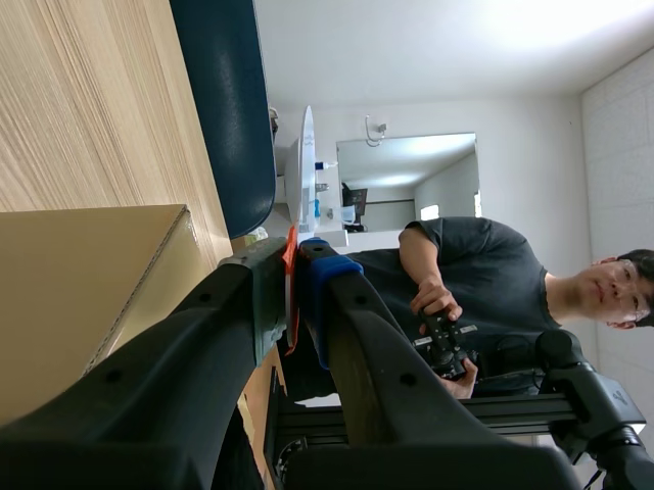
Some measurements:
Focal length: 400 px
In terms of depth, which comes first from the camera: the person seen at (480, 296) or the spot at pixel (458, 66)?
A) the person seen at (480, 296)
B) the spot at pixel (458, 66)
A) the person seen at (480, 296)
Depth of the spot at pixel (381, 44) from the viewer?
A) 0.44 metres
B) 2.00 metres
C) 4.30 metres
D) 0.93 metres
B) 2.00 metres
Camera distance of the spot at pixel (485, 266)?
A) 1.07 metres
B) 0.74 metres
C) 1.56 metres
A) 1.07 metres
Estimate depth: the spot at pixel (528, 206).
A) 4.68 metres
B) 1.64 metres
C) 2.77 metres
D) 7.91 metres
C) 2.77 metres
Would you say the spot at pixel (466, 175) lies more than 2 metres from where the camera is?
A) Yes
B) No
A) Yes
